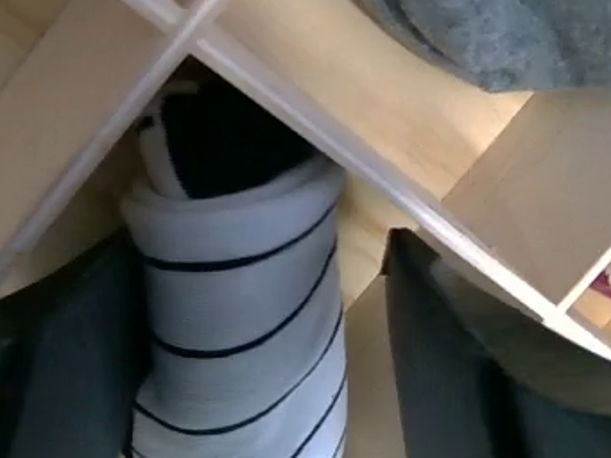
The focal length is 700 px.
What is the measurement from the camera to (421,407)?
11.9 cm

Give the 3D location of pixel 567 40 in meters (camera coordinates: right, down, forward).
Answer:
(0.056, -0.041, 0.148)

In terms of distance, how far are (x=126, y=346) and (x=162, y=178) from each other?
3.7 cm

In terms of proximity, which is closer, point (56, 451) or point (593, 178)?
point (56, 451)

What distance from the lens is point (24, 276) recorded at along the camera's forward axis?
0.497 feet

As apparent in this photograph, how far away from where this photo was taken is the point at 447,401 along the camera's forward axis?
10.0 centimetres

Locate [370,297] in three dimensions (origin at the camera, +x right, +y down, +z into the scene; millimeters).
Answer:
(18, 18, 195)

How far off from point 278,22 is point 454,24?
0.037 metres

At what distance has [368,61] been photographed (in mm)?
158

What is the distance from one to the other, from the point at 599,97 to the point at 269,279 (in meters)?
0.099

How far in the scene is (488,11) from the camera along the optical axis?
130 millimetres

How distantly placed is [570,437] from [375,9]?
10.1cm

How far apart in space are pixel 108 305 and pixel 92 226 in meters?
0.035

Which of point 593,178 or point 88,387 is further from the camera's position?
point 593,178

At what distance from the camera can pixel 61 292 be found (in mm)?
103

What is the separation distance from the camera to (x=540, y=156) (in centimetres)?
17.6

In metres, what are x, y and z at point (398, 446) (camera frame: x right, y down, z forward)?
(0.022, 0.051, 0.172)

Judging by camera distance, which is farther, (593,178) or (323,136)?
(593,178)

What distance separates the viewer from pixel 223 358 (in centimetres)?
12.9

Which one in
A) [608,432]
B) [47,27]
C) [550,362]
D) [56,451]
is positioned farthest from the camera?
[47,27]

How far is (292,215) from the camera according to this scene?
122mm

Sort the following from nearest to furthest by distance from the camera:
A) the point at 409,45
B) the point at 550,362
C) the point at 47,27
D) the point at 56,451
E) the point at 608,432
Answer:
the point at 608,432 → the point at 550,362 → the point at 56,451 → the point at 47,27 → the point at 409,45

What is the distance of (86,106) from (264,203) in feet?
0.112
